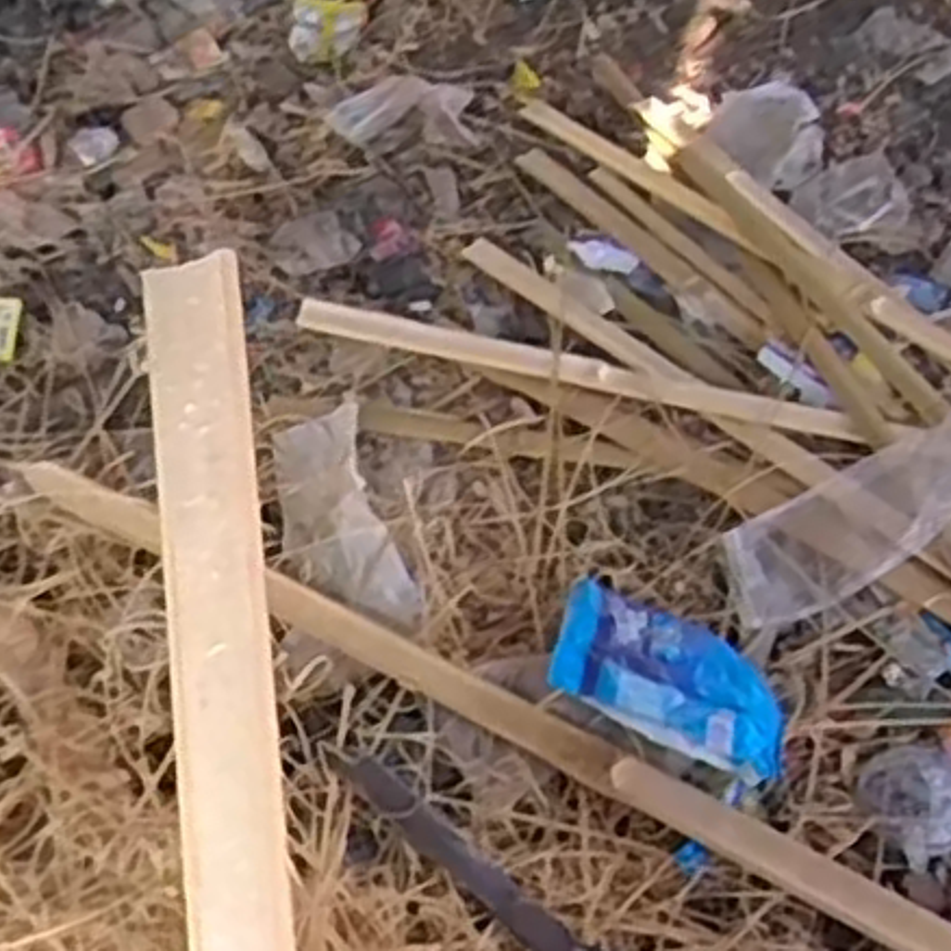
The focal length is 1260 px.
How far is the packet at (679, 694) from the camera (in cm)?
99.4
